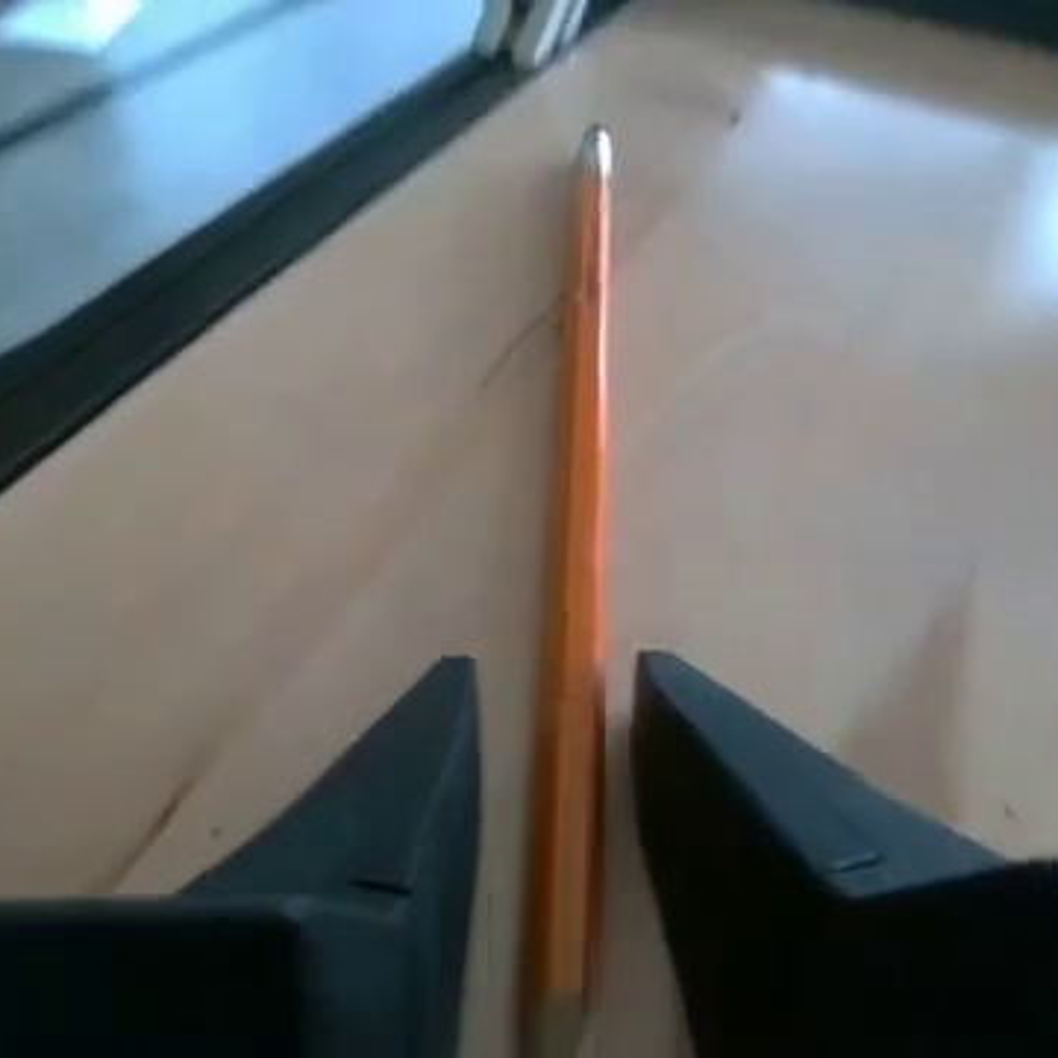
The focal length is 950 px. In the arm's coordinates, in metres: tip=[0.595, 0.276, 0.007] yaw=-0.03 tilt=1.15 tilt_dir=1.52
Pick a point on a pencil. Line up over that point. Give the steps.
Pencil: at (571, 501)
Spot straight below the gripper: (550, 693)
Offset right in the picture: about 0.000 m
Offset up in the picture: about 0.009 m
Picture right, in the arm's axes = (cos(yaw), sin(yaw)) = (cos(-0.03), sin(-0.03)) = (1.000, -0.030)
Picture up, in the arm's axes = (-sin(yaw), cos(yaw)) = (0.030, 1.000)
Move = offset right * picture right + offset up * picture up = 0.000 * (1.000, -0.030) + 0.009 * (0.030, 1.000) = (0.000, 0.009) m
Target = tip + move = (0.595, 0.276) + (0.000, 0.009) = (0.595, 0.285) m
Distance to move = sqrt(0.000^2 + 0.009^2) = 0.009 m
Lined up before moving (within 0.02 m)? 0.009 < 0.02, so yes
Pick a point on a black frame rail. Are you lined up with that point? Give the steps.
Black frame rail: at (30, 415)
Spot straight below the gripper: (550, 693)
Offset right in the picture: about -0.060 m
Offset up in the picture: about 0.019 m
Picture right, in the arm's axes = (cos(yaw), sin(yaw)) = (cos(-0.03), sin(-0.03)) = (1.000, -0.030)
Picture up, in the arm's axes = (-sin(yaw), cos(yaw)) = (0.030, 1.000)
Move = offset right * picture right + offset up * picture up = -0.060 * (1.000, -0.030) + 0.019 * (0.030, 1.000) = (-0.059, 0.021) m
Target = tip + move = (0.595, 0.276) + (-0.059, 0.021) = (0.536, 0.297) m
Distance to move = sqrt((-0.059)^2 + 0.021^2) = 0.063 m
Lined up (within 0.02 m)? 0.063 >= 0.02, so no
